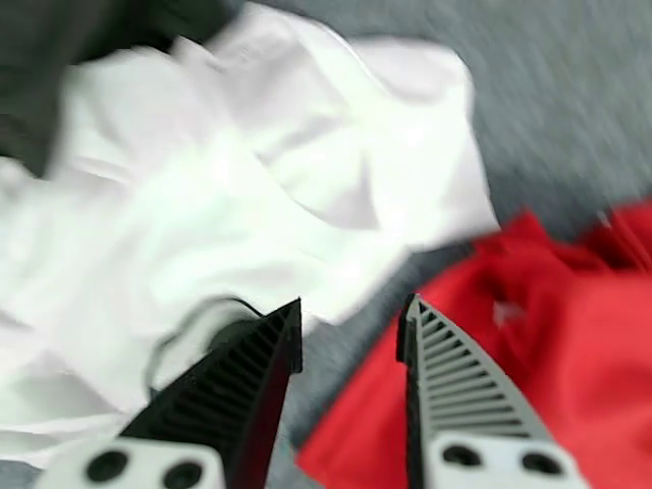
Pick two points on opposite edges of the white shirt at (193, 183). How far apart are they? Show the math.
Physical size ≈ 12.6 cm
Edges: (128, 50), (256, 309)
Size in pixels = √((256 - 128)² + (309 - 50)²) = 289 px
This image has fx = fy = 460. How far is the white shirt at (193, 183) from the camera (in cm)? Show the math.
Depth = focal length × physical size / size in pixels = 460 × 12.6 / 289 = 20.1 cm
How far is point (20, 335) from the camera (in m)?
0.198
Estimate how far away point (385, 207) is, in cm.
21.1
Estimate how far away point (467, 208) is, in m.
0.223
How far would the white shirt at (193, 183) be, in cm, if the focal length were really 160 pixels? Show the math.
Depth = focal length × physical size / size in pixels = 160 × 12.6 / 289 = 7.0 cm
